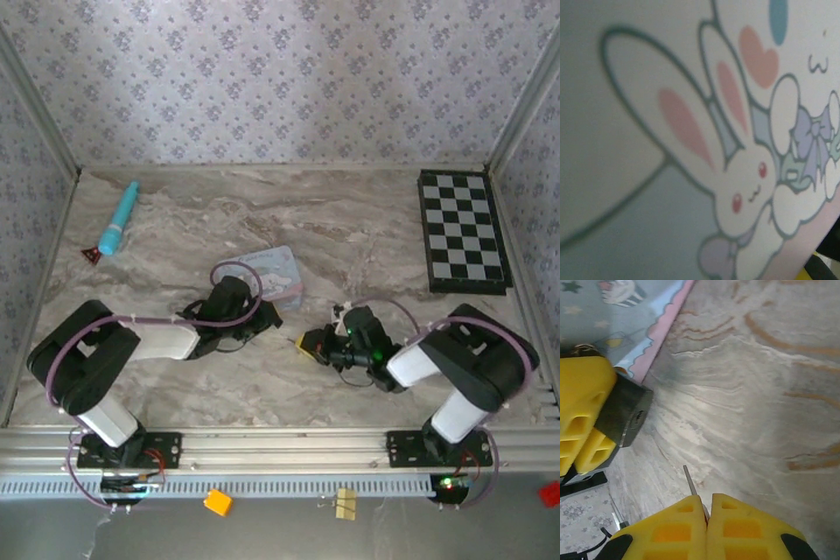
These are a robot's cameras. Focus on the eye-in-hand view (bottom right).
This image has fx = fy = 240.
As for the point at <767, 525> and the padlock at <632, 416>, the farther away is the padlock at <632, 416>.
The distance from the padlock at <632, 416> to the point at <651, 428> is 3.3 inches.
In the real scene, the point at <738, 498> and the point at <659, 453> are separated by 4.0 inches, point to point.
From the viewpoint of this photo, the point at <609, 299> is 3.9 inches away.
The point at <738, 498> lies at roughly 4.0 inches from the camera.
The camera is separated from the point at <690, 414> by 5.0 inches.
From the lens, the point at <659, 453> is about 7.5 inches away.
